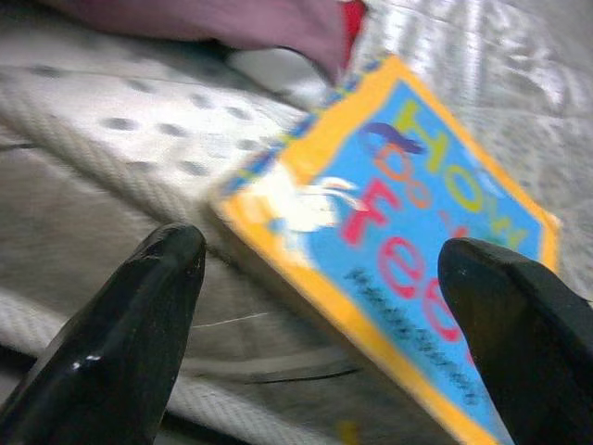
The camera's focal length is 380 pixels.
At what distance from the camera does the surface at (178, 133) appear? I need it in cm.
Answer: In camera coordinates, the surface at (178, 133) has a depth of 13 centimetres.
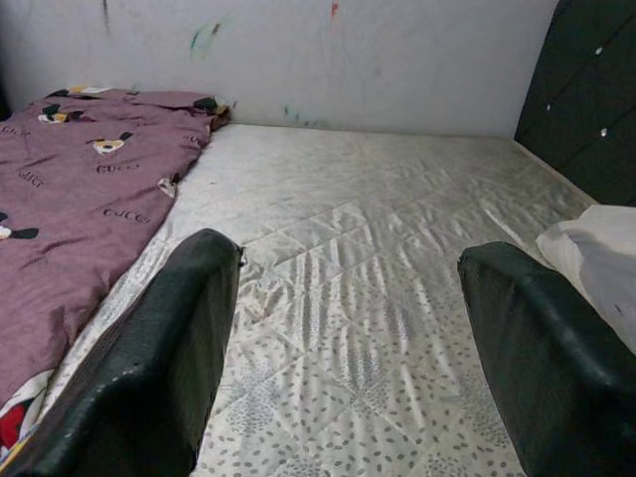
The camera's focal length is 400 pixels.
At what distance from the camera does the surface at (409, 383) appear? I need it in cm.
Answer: In camera coordinates, the surface at (409, 383) has a depth of 54 centimetres.
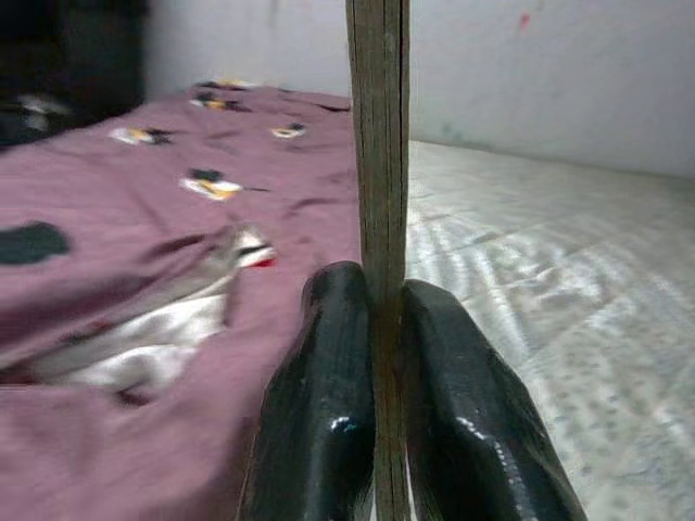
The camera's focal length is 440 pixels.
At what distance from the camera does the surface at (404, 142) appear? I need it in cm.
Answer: In camera coordinates, the surface at (404, 142) has a depth of 9 centimetres.
